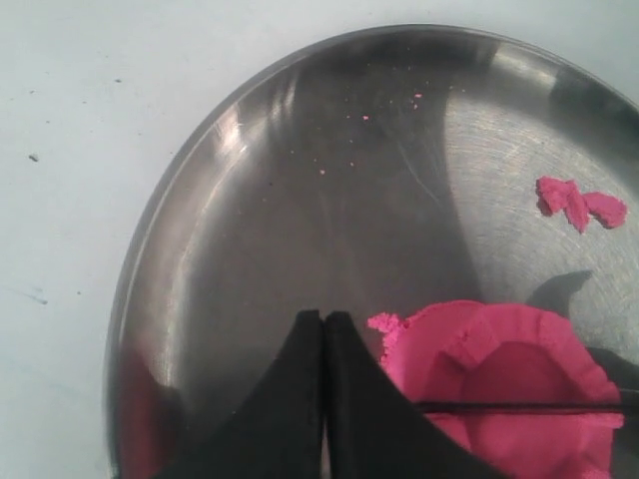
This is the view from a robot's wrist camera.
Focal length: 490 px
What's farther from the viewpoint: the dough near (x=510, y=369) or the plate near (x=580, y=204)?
The plate.
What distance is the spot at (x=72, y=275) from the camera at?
Approx. 15 cm.
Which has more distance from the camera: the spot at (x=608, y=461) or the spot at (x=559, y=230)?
The spot at (x=559, y=230).
